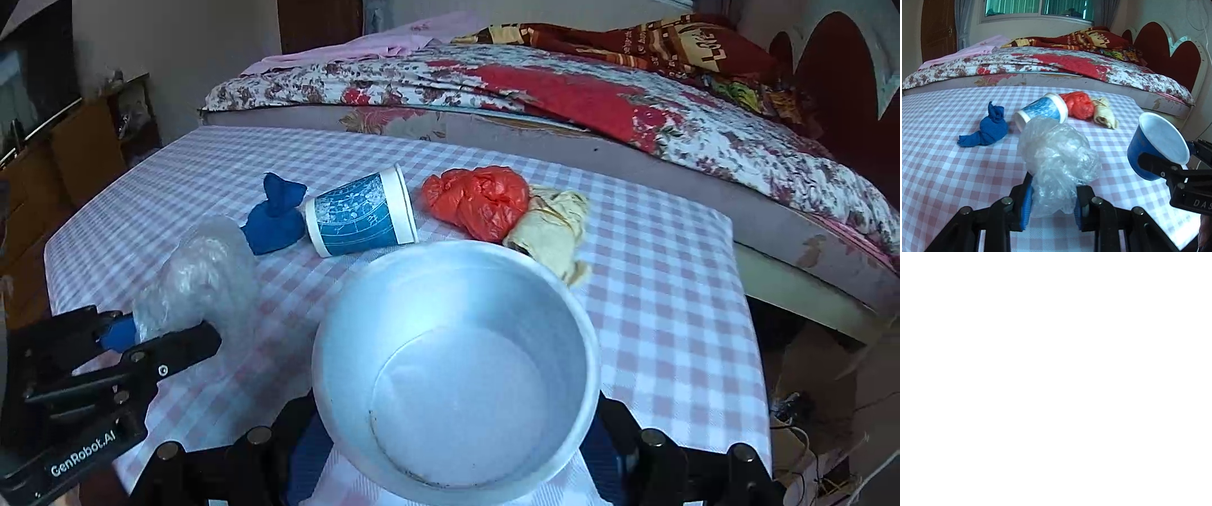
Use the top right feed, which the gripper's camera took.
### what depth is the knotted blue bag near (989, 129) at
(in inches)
approx. 8.7 inches

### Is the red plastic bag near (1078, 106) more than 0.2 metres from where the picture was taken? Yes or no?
yes

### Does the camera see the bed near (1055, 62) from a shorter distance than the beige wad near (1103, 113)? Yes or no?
no

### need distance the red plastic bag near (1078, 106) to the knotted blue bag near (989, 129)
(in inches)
approx. 7.7 inches

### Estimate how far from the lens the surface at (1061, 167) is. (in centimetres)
approx. 9.2 centimetres

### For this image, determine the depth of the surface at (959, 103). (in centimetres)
approx. 35.0 centimetres

